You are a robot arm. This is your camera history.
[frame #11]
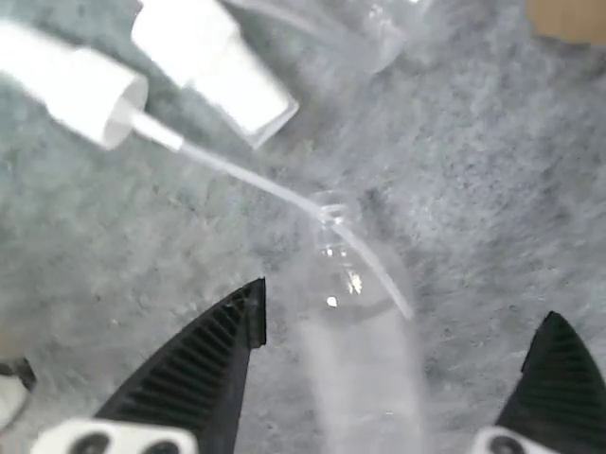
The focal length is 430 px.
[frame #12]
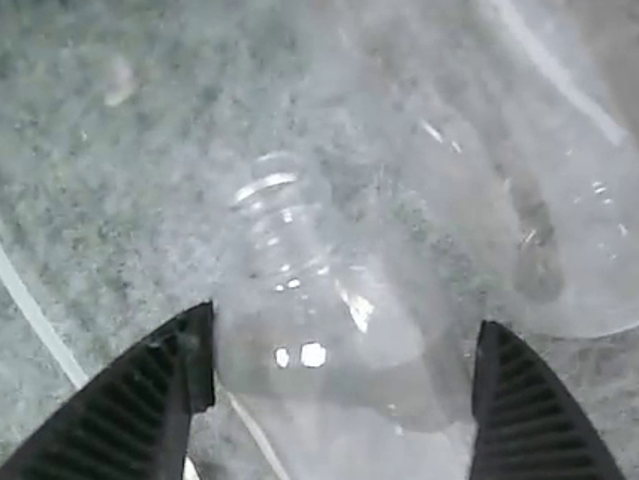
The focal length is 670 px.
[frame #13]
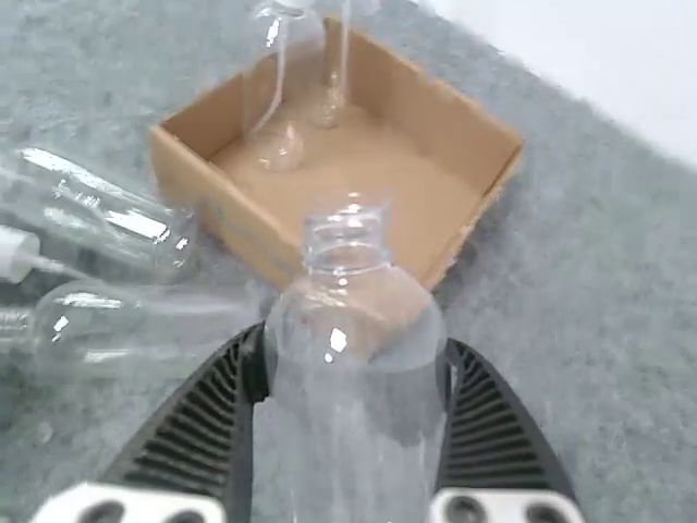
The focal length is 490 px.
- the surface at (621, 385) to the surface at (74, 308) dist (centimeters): 32
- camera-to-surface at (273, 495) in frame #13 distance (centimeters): 23
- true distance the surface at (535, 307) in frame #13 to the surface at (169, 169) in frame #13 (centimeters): 24
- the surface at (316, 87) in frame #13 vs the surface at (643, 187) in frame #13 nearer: surface at (316, 87) in frame #13
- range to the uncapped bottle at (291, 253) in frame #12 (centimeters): 15
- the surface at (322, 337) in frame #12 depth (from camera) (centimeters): 15
